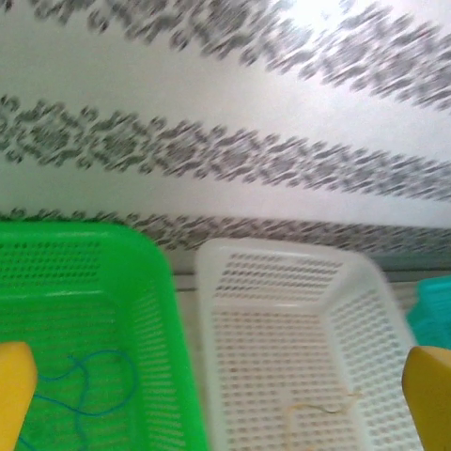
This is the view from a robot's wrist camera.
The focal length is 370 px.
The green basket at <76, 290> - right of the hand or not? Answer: no
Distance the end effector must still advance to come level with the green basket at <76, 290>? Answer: about 294 millimetres
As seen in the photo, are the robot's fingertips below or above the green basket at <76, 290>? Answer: below
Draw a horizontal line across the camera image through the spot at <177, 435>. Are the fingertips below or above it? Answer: above
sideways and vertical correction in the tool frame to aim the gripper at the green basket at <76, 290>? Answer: left by 170 millimetres / down by 189 millimetres
